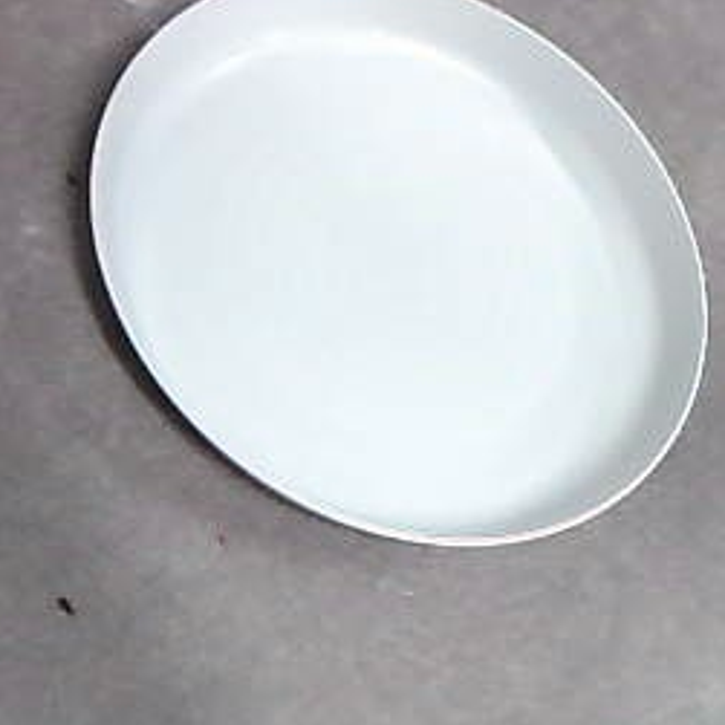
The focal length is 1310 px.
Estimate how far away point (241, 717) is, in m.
0.33
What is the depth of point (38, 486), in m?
0.33
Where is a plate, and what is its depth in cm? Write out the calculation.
Pixel: (402, 264)
Endpoints: (167, 25), (631, 489)
Span in the image = √((631 − 167)² + (489 − 25)²) = 656 px
Actual span ≈ 18.9 cm
Distance = focal length × actual span ÷ span in the image = 1310 × 18.9 ÷ 656 = 37.7 cm
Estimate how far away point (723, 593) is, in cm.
39.6
